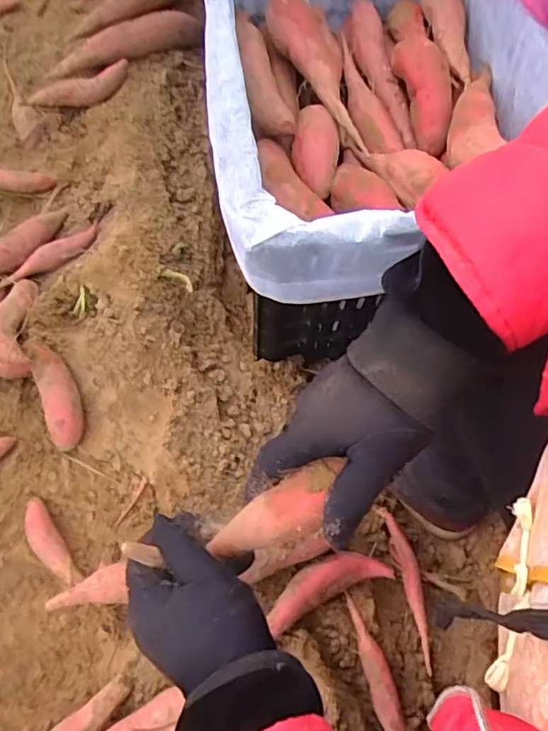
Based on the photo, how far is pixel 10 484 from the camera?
24.54 inches

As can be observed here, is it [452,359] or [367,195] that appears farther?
[367,195]

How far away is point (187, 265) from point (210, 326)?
8.1cm

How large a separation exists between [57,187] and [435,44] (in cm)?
51.1

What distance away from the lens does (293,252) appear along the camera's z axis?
45.9 centimetres

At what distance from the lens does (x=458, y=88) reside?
64.1 centimetres

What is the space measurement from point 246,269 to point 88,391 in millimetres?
259

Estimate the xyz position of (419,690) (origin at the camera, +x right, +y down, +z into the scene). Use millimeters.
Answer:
(148, 330, 559)

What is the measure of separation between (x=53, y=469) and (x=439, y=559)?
45.7 centimetres

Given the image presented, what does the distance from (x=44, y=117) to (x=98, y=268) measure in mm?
298

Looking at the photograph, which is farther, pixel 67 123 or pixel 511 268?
pixel 67 123

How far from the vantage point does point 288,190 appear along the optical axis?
1.765ft

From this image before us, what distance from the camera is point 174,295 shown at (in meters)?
0.65

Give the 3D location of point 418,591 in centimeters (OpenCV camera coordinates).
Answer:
(15.6, 24.3, 59.3)

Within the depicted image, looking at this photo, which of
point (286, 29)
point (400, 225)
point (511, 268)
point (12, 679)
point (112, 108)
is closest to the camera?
point (511, 268)

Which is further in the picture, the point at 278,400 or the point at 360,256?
the point at 278,400

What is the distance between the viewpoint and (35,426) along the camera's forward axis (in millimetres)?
647

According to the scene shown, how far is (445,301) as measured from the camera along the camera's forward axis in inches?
10.68

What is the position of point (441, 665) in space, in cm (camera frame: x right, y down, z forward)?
(17.7, 31.7, 58.2)

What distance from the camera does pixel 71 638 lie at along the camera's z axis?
54.6 centimetres

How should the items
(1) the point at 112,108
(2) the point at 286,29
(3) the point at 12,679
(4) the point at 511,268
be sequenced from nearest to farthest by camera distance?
(4) the point at 511,268 → (3) the point at 12,679 → (2) the point at 286,29 → (1) the point at 112,108

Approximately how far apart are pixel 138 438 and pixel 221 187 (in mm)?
283

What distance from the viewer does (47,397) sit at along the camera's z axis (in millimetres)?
606
